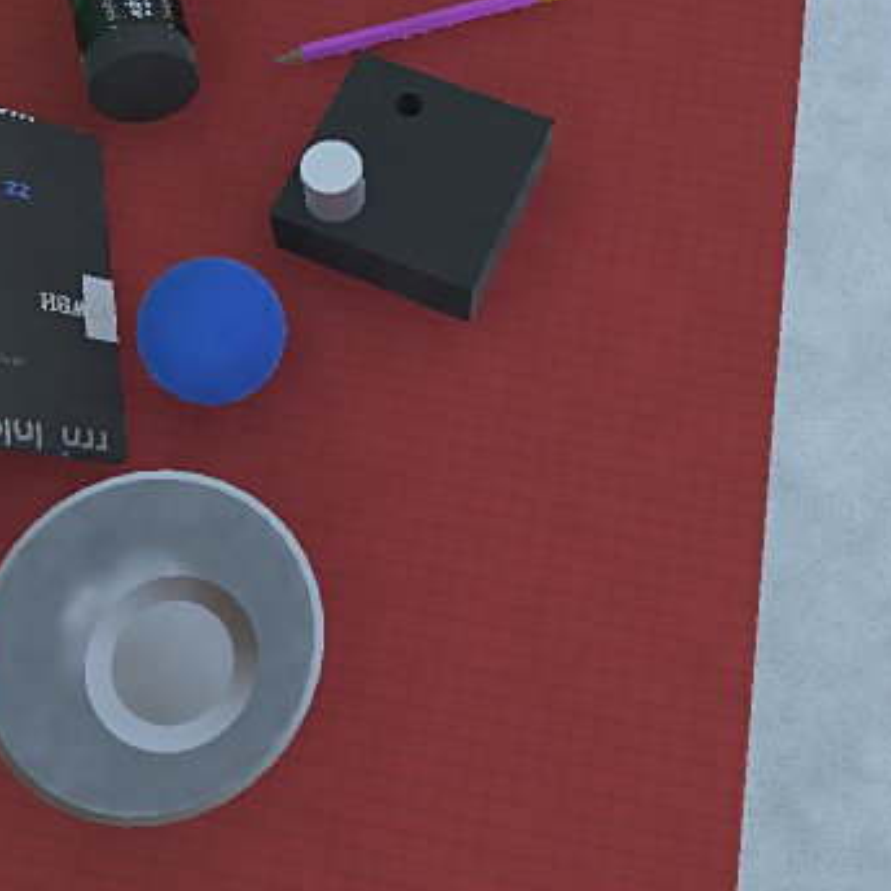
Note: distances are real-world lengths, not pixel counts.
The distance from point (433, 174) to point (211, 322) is 0.12 m.
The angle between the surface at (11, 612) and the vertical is 16 degrees.
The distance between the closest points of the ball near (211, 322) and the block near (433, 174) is 0.03 m.
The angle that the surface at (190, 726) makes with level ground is 5 degrees.
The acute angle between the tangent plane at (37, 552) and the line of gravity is 14 degrees.
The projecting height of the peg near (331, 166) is 0.02 m.
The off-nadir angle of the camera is 20 degrees.
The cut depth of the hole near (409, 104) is 0.01 m.
